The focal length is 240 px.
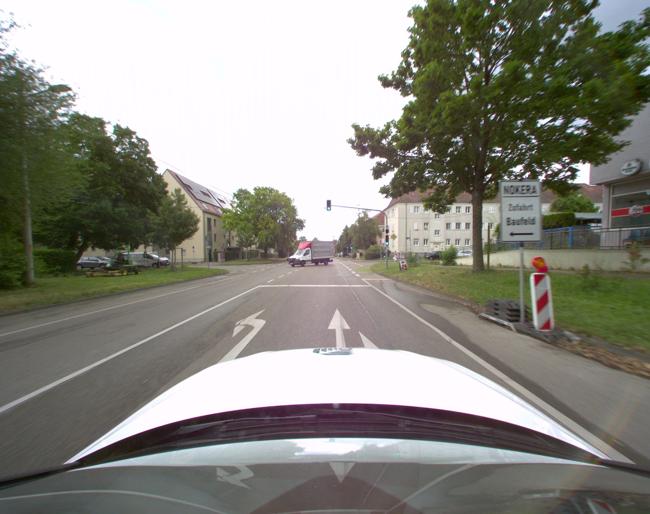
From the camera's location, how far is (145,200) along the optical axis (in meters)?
22.0

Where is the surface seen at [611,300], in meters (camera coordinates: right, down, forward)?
(5.94, 0.92, 5.12)

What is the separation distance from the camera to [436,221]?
43907 mm

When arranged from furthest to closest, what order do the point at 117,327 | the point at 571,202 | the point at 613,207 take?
the point at 571,202, the point at 613,207, the point at 117,327

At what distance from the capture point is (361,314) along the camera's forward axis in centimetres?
630

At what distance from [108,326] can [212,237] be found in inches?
1692

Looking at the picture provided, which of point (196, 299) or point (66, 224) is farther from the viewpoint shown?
point (66, 224)

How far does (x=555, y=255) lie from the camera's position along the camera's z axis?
11923 millimetres

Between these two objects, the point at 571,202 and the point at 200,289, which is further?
the point at 571,202

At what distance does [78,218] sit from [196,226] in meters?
7.41

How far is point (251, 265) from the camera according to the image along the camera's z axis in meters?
33.4

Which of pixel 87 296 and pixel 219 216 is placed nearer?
pixel 87 296

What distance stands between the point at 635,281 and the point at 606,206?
32.4 ft

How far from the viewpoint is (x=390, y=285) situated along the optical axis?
12.4 meters

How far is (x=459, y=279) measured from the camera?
9990 mm

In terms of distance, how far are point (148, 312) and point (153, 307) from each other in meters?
0.77

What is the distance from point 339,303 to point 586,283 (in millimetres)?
6440

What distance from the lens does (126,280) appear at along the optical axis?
43.2ft

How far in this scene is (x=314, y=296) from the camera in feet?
30.5

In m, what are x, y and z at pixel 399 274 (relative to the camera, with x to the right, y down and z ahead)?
(4.56, 1.23, 15.94)

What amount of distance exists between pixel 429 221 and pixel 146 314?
4448cm

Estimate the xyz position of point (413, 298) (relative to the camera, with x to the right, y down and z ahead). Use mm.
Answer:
(2978, 1498, 8641)

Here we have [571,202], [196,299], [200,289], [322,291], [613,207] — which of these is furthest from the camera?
[571,202]
